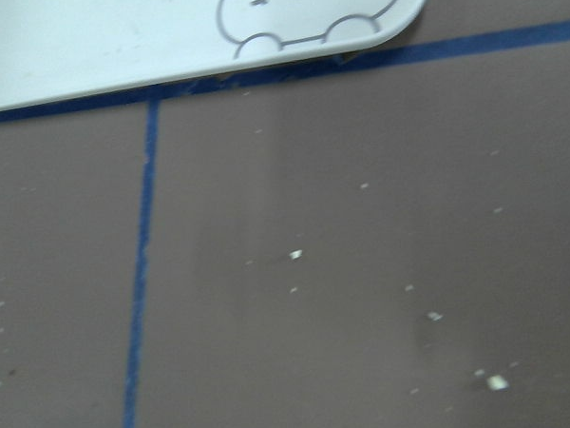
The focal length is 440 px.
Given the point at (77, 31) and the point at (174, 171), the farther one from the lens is the point at (77, 31).
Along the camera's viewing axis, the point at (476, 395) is twenty-one centimetres out.
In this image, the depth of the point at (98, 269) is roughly thirty centimetres.
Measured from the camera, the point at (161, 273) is twenty-eight centimetres away.
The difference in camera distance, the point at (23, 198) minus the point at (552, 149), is fourteen centimetres.
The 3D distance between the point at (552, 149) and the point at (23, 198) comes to thirty-six centimetres.
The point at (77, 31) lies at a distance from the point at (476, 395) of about thirty-six centimetres.
